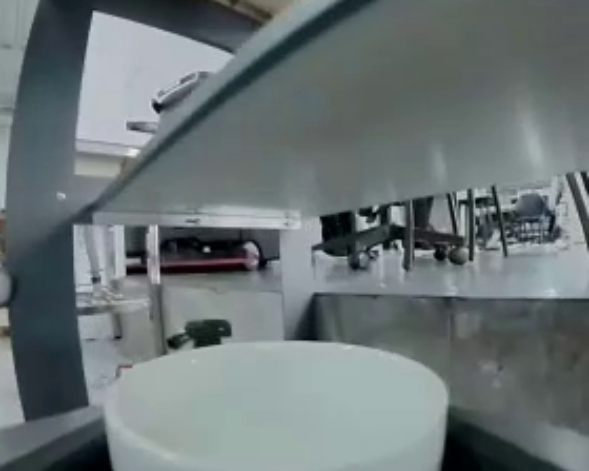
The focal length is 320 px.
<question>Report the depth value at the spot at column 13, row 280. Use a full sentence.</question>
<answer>The spot at column 13, row 280 is at a depth of 22.3 cm.</answer>
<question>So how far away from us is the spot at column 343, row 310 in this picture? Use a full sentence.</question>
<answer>The camera sees the spot at column 343, row 310 at a depth of 44.0 cm.</answer>
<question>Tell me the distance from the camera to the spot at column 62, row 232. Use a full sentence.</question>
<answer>The range from the camera to the spot at column 62, row 232 is 25.8 cm.</answer>
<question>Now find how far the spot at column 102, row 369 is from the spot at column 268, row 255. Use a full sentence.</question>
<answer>The real-world distance between the spot at column 268, row 255 and the spot at column 102, row 369 is approximately 90.0 cm.</answer>
